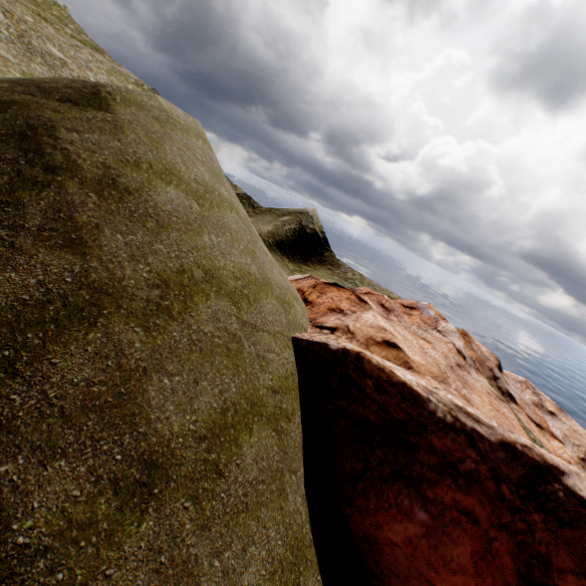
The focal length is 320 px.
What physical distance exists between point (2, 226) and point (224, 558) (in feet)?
26.7

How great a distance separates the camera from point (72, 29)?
155 ft

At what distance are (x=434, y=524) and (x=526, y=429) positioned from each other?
1967 cm

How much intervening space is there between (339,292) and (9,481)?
14.0 meters

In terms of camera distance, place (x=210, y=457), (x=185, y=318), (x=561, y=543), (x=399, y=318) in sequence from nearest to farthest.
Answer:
(x=210, y=457), (x=185, y=318), (x=561, y=543), (x=399, y=318)

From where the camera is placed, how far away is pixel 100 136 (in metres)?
8.60

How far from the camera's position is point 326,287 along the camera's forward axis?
17048 millimetres

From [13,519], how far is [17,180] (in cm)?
646

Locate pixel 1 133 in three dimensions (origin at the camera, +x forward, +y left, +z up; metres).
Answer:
(7.34, 6.95, 3.81)

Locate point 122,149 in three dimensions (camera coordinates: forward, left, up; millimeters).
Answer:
(8782, 4823, 4038)

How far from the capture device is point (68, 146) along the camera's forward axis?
781cm

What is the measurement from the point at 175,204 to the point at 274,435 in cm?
717

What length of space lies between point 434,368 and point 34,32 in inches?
1665

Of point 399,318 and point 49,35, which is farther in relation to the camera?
point 49,35

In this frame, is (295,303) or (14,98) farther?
(295,303)

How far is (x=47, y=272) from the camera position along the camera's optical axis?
244 inches

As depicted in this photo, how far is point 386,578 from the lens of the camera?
10027mm

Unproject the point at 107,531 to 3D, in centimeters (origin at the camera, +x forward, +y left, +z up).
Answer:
(540, 314, -403)

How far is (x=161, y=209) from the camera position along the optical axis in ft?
28.5

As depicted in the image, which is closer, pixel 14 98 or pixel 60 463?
pixel 60 463

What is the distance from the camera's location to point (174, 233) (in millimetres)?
8673

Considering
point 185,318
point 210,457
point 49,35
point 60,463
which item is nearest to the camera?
point 60,463

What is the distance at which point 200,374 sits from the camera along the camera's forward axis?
7687 millimetres
